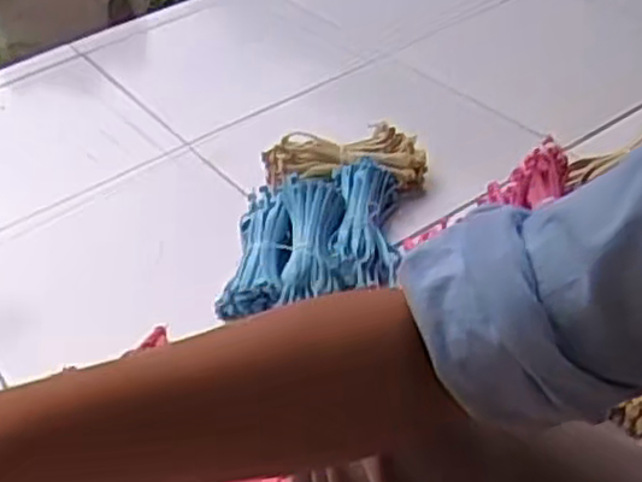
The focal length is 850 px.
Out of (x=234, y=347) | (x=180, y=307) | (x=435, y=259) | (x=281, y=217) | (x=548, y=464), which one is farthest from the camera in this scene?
(x=180, y=307)

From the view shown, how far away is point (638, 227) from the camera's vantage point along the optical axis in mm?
272

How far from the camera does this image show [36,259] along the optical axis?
3.921ft

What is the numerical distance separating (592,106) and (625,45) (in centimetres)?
12.2

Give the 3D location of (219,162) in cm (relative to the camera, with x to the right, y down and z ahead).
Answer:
(-15.0, -11.7, 125.9)

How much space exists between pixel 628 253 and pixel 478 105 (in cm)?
123.3

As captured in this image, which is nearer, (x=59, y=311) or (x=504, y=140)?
(x=59, y=311)

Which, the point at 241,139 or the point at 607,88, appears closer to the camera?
the point at 241,139

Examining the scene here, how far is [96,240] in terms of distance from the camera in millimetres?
1222

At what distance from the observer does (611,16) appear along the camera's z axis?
1434 mm

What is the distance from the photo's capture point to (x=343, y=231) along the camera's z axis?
1.00m

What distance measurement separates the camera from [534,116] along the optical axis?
1.52 meters

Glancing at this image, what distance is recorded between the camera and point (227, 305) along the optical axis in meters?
0.95

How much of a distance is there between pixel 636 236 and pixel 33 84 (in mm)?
1333

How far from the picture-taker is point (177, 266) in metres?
1.32

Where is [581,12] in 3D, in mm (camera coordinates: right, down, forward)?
(435, -381, 1426)

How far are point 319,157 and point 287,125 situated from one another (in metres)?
0.21

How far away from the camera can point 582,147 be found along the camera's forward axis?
1.17 metres

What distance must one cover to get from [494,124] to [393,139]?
0.43 m

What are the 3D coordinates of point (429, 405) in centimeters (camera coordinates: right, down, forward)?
(4.3, 6.5, 33.6)

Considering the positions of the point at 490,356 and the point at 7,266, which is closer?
the point at 490,356

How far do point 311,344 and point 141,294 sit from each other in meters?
1.06

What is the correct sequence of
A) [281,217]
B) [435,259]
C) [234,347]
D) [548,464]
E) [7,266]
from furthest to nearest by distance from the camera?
[7,266] > [281,217] > [548,464] > [435,259] > [234,347]
